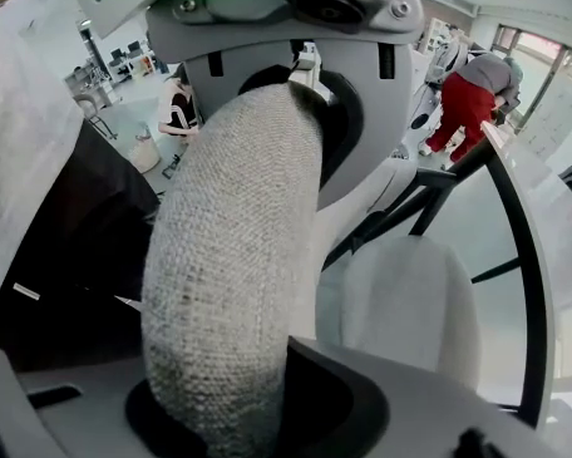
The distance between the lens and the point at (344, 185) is 121 millimetres.
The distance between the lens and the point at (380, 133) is 89 millimetres.
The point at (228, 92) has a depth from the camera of 86 millimetres.
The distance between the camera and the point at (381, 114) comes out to 81 millimetres.
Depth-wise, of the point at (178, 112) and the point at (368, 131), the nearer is the point at (368, 131).
